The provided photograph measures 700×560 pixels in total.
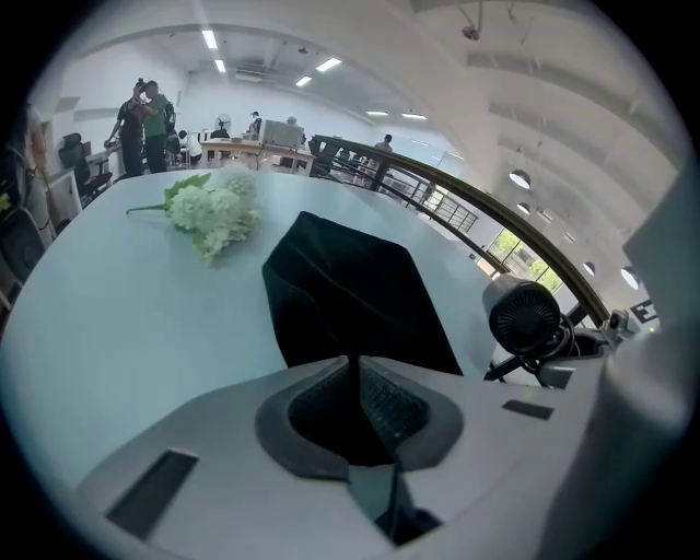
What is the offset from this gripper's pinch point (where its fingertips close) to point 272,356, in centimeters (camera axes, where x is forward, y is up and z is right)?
(1.0, -1.0, -7.2)

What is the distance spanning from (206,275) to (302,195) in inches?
13.83

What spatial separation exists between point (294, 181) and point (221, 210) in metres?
0.443

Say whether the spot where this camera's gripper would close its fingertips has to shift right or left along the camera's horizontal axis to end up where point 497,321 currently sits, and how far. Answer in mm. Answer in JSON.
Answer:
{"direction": "right", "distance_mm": 136}

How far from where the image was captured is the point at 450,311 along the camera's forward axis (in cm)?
25.3

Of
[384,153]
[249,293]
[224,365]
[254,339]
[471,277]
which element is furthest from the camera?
[384,153]

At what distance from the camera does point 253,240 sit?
0.211 metres

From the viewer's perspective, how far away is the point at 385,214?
0.543m

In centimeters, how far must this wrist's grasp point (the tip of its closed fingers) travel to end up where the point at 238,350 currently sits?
9.8

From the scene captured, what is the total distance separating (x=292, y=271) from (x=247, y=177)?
0.542 feet

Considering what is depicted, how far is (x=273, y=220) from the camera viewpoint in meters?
0.269

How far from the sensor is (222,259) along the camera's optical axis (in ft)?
0.551

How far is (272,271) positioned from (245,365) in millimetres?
100

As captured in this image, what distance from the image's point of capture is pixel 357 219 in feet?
1.337

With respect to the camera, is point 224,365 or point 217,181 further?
point 217,181

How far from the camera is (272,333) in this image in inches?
5.25

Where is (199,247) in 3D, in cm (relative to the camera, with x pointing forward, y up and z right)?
(16.1, 3.9, -19.0)

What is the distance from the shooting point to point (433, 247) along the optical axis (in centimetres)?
47.2

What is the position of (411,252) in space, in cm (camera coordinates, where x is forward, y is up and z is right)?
(37.3, 6.4, 14.2)

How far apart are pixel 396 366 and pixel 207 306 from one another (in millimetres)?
166

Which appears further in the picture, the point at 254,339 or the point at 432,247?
the point at 432,247

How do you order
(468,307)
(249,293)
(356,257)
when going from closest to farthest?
(249,293), (356,257), (468,307)

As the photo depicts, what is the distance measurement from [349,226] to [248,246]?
0.707 ft

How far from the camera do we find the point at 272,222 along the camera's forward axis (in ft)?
0.858

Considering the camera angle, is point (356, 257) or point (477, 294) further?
point (477, 294)

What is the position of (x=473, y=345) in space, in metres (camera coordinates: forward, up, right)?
(0.210, -0.102, 0.187)
